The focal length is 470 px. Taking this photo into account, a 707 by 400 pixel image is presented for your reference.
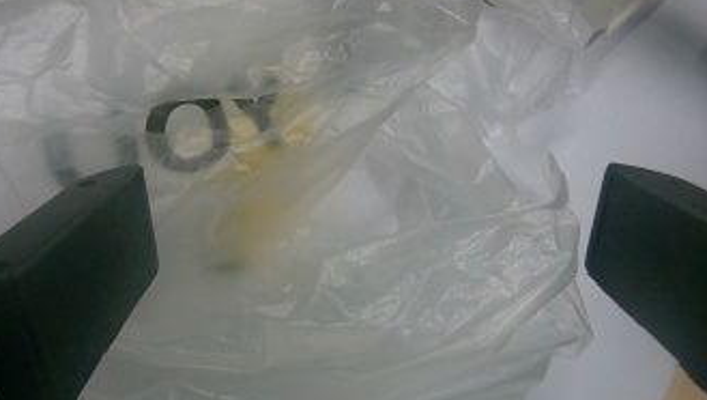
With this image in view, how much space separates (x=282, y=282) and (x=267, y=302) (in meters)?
0.012

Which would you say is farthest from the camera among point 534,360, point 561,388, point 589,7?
point 589,7

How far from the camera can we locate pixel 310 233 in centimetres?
23.4

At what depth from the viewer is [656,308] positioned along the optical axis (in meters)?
0.079

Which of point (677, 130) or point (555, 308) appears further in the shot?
point (677, 130)

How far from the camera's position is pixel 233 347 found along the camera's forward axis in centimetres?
18.7

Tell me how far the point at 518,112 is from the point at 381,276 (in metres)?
0.200

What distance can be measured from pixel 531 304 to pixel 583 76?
284 millimetres

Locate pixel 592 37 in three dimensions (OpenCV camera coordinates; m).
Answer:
(0.200, -0.136, 0.394)

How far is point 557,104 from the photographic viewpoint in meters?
0.356

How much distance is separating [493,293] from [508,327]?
0.014 m

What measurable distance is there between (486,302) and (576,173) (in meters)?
0.185

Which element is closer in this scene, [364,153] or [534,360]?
[534,360]

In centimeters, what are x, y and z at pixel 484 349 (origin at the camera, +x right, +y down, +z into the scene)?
(4.7, 5.3, 16.7)

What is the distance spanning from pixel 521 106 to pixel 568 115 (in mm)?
45

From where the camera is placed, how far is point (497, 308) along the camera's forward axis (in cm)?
17.2

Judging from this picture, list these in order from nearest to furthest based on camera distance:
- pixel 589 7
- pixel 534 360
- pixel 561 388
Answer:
pixel 534 360, pixel 561 388, pixel 589 7

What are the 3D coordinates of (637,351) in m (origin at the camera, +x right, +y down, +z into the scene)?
(0.153, 0.082, 0.254)

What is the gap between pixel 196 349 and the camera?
184 millimetres

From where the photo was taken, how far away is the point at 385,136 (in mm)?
283

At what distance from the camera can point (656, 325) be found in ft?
0.261

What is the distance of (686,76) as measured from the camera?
1.417ft
